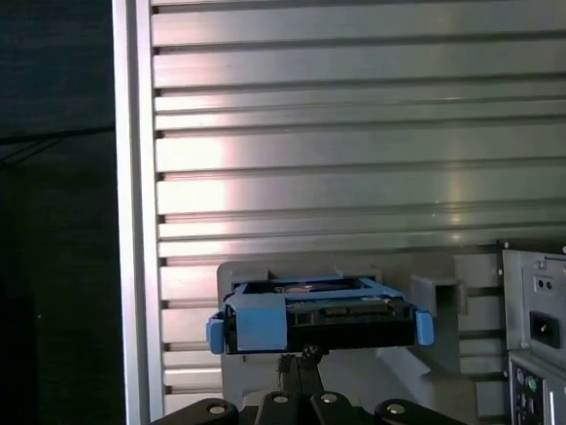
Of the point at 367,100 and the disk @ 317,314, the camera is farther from the point at 367,100.
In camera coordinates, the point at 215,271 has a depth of 35 cm.
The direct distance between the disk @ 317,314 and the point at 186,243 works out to 19 cm.
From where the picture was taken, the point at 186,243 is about 36 cm away.
